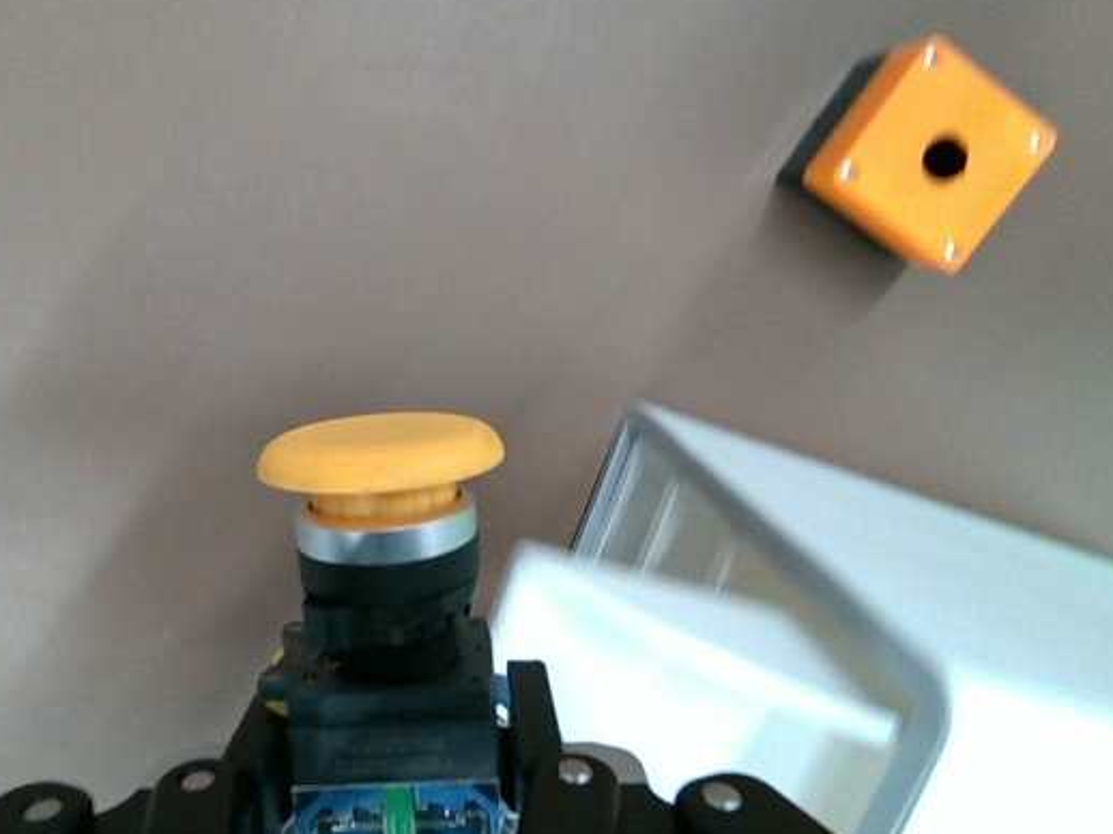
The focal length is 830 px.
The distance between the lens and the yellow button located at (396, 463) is 0.132 m.
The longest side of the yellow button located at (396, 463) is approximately 0.039 m.
